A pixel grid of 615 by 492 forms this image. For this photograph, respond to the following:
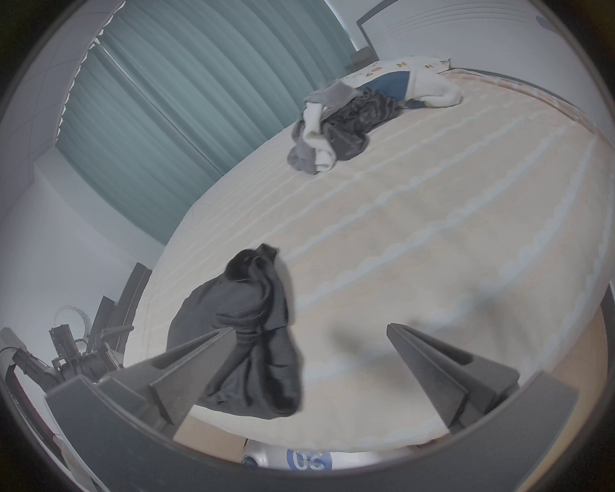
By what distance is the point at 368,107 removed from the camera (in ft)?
0.998

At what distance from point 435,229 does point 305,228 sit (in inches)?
6.84

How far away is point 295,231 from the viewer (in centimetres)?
26.3

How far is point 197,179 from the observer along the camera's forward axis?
1528mm

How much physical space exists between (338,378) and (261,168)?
696mm

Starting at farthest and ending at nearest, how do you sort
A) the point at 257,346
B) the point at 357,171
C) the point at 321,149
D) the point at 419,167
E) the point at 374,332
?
the point at 321,149 > the point at 357,171 > the point at 419,167 > the point at 257,346 > the point at 374,332

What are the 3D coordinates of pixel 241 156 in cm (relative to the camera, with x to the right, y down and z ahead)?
(-64.3, -88.5, 145.5)

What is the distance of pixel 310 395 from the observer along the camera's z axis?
0.117 metres

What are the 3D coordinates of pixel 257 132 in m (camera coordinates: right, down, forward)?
(-0.455, -1.044, 1.310)

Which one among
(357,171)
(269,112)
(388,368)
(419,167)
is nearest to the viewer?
(388,368)

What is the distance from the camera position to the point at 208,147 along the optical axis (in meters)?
1.322

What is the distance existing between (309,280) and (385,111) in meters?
0.423

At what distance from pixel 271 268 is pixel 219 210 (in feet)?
1.720

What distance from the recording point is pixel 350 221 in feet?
0.694

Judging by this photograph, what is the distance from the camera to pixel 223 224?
1.588ft

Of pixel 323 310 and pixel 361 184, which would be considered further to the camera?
pixel 361 184

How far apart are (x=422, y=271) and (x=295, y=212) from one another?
0.725 feet

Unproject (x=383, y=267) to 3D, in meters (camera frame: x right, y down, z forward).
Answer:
(0.075, 0.021, 0.154)

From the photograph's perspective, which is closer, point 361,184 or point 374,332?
point 374,332

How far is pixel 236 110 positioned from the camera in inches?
44.47

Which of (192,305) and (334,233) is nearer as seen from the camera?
(334,233)

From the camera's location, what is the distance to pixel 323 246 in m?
0.213

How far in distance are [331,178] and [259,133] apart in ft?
4.774
